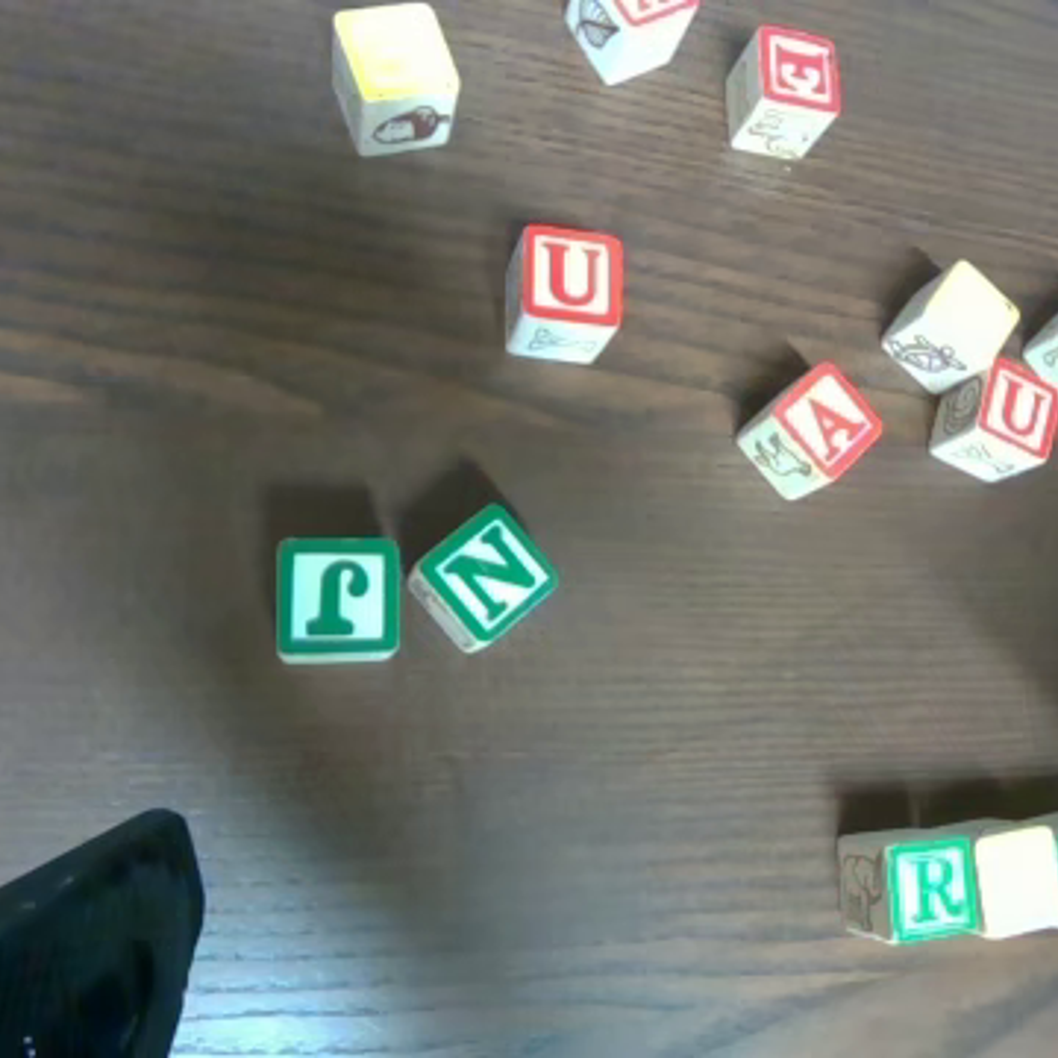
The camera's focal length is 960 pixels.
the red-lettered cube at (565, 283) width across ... 3.4 cm
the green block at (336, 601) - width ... 3.0 cm
